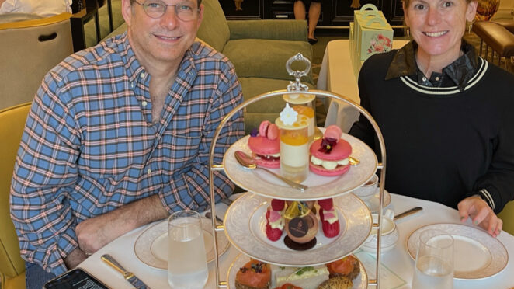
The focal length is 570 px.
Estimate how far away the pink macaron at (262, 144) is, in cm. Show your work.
Edge pixels: (264, 120), (264, 167)
True size parallel to the image plane ≈ 7.3 cm
Size in pixels = 167 − 120 = 47 px
Depth = focal length × true size ÷ size in pixels = 570 × 7.3 ÷ 47 = 88.5 cm
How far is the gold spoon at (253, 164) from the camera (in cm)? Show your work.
Edge pixels: (234, 154), (305, 190)
True size parallel to the image plane ≈ 12.2 cm
Size in pixels = √((305 − 234)² + (190 − 154)²) = 80 px
Depth = focal length × true size ÷ size in pixels = 570 × 12.2 ÷ 80 = 86.9 cm
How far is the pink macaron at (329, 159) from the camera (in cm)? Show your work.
Edge pixels: (309, 156), (351, 156)
True size parallel to the image plane ≈ 6.3 cm
Size in pixels = 351 − 309 = 42 px
Depth = focal length × true size ÷ size in pixels = 570 × 6.3 ÷ 42 = 85.5 cm
